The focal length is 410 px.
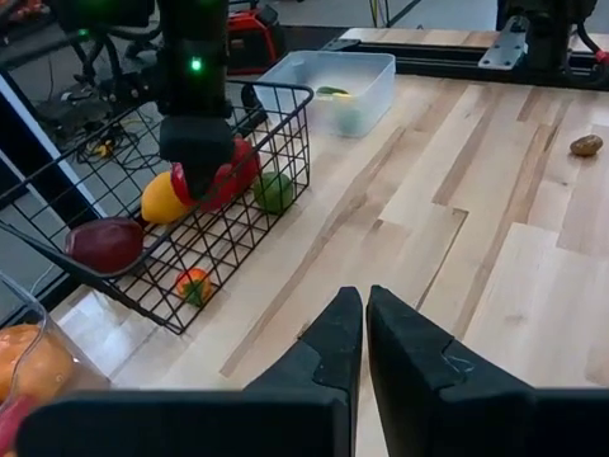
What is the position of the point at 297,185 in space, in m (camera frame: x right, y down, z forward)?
(-0.008, -0.054, 0.527)

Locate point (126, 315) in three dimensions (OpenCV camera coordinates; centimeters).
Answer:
(-18.6, 9.1, 43.7)

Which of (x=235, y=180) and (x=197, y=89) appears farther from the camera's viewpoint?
(x=235, y=180)

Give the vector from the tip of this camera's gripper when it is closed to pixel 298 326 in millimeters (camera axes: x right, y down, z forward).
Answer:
(-21, 70, 269)

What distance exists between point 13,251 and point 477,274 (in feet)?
8.04

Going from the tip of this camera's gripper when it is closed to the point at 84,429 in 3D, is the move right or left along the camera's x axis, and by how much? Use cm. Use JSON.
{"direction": "left", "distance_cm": 3.5}

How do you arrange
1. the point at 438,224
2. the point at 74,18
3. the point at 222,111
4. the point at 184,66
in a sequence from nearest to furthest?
the point at 74,18, the point at 184,66, the point at 222,111, the point at 438,224

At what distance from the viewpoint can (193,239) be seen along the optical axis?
49.6cm

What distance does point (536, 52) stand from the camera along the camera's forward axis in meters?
0.56

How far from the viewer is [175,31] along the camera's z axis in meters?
0.34

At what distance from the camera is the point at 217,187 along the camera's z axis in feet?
1.41

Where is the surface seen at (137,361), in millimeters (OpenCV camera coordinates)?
(-156, 125, 392)

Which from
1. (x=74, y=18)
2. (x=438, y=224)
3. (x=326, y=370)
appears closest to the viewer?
(x=326, y=370)

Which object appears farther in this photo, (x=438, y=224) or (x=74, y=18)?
(x=438, y=224)

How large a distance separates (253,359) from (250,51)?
2886 mm

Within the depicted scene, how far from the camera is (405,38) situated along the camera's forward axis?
759mm

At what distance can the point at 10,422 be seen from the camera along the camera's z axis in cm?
32.4

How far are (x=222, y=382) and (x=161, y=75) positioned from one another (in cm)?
27.0

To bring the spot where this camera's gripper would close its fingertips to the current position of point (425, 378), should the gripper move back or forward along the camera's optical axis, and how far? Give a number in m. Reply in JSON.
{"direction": "back", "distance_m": 0.049}

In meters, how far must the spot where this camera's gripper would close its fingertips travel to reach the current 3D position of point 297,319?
0.28

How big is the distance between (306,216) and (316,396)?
0.45m

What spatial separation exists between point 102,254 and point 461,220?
37.6cm

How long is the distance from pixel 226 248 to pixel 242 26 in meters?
2.71

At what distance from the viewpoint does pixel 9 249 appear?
2.20 metres

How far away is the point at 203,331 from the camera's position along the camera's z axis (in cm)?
39.9

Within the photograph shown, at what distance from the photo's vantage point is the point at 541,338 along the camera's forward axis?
0.32 m

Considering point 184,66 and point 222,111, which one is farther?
point 222,111
